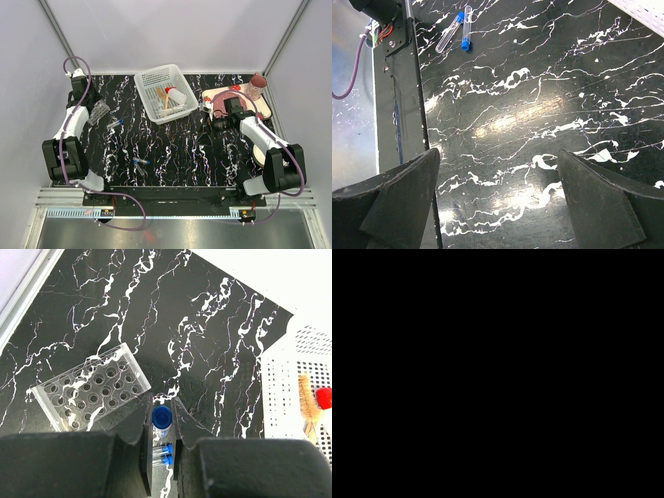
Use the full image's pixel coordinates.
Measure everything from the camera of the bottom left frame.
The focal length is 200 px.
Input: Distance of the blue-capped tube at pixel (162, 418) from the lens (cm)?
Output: About 12.6 cm.
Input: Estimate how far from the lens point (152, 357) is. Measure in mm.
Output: About 330 mm.
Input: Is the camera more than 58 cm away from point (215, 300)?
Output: No.
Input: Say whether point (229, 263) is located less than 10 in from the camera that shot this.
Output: No.
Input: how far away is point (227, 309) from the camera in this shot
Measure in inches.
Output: About 15.2 in.
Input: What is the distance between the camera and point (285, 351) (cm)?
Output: About 29.4 cm.
